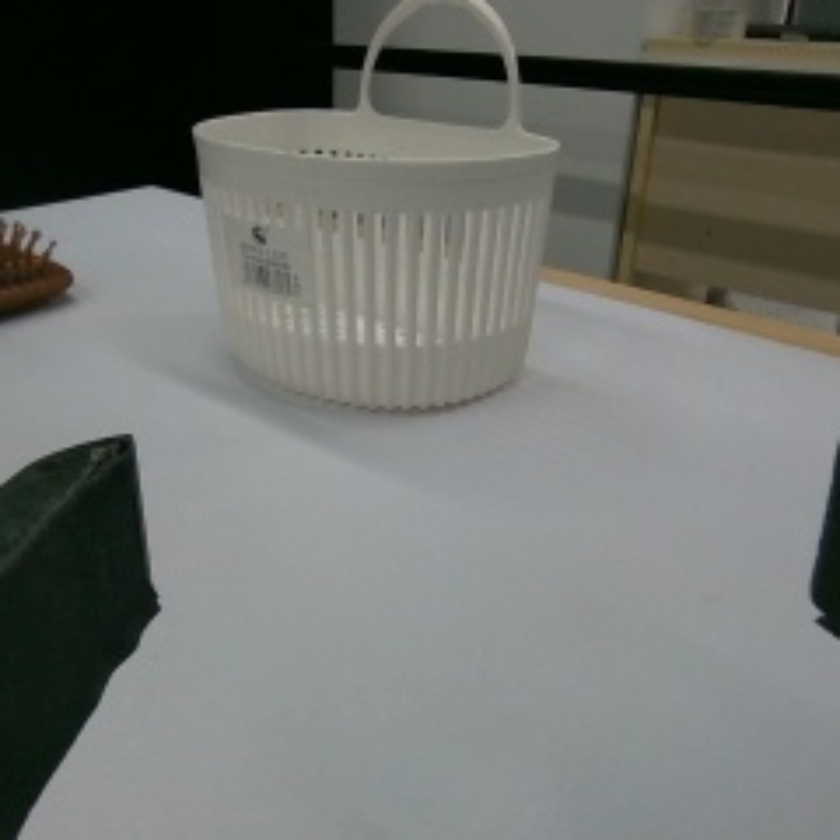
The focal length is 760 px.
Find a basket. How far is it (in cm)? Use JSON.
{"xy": [376, 211], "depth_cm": 27.2}
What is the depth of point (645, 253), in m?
1.50
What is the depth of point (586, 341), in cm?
39.1
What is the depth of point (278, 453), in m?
0.28
